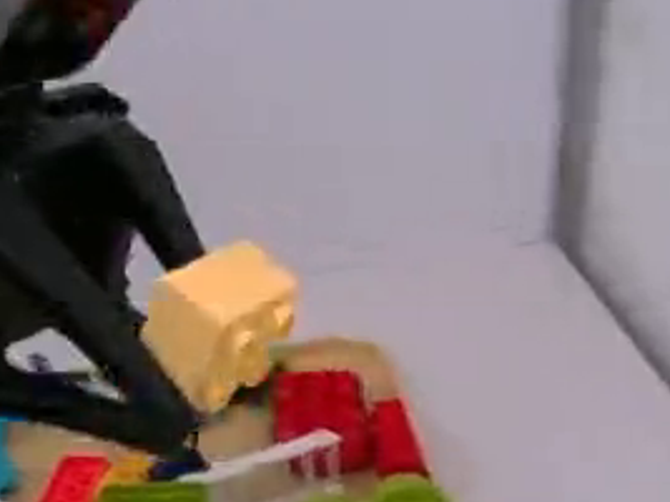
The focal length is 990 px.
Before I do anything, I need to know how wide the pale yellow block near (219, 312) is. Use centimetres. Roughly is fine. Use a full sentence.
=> The width of the pale yellow block near (219, 312) is 4 cm.
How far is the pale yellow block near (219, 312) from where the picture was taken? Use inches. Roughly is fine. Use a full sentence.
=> The pale yellow block near (219, 312) sits 9 in from the camera.
